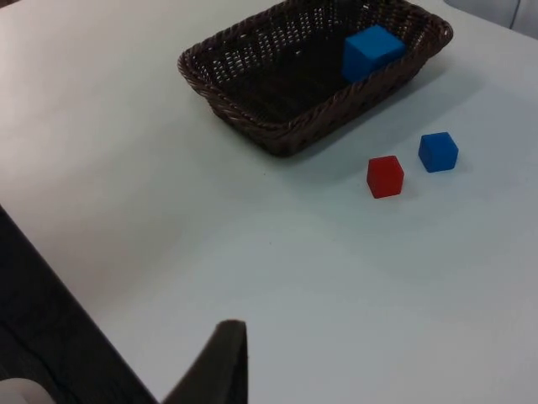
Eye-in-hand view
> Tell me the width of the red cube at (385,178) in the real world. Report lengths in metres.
Measured across, the red cube at (385,178) comes to 0.039 m.
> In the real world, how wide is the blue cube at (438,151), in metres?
A gripper closing on the blue cube at (438,151) needs an opening of about 0.040 m.
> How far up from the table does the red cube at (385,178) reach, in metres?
The red cube at (385,178) rises 0.029 m from the table.
